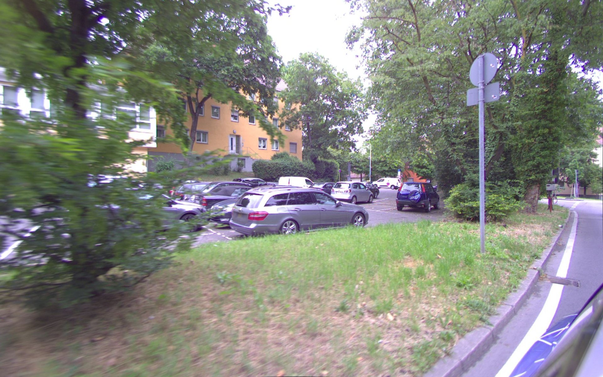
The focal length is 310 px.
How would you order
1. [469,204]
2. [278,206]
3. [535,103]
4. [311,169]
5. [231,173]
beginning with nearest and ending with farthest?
[278,206]
[469,204]
[535,103]
[231,173]
[311,169]

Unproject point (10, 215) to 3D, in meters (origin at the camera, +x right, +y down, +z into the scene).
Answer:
(-2.13, 0.22, 2.32)

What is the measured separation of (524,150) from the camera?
45.6 ft

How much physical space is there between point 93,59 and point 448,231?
8.79 metres

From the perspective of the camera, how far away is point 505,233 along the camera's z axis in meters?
8.45

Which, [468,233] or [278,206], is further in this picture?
[278,206]

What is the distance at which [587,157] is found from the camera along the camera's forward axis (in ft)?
157

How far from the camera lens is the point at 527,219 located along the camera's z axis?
1205 centimetres

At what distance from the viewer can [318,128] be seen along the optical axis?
38.3 m

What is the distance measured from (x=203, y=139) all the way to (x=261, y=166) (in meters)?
7.06

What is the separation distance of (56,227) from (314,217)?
728 centimetres

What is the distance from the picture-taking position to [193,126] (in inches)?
1072

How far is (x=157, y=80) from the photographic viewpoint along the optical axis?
1.71 meters

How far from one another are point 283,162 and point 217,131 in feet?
26.3

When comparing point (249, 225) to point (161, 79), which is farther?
point (249, 225)

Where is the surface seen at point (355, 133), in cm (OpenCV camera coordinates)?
(724, -630, 3930)

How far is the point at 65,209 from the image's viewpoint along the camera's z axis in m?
2.35

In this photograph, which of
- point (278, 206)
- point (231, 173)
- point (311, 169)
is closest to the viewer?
point (278, 206)

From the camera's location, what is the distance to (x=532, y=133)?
13.8m

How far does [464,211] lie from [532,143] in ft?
19.4

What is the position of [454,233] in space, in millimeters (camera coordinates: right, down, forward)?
(3859, 1158, 7672)

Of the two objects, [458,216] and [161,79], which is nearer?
[161,79]

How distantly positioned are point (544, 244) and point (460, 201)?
374 centimetres
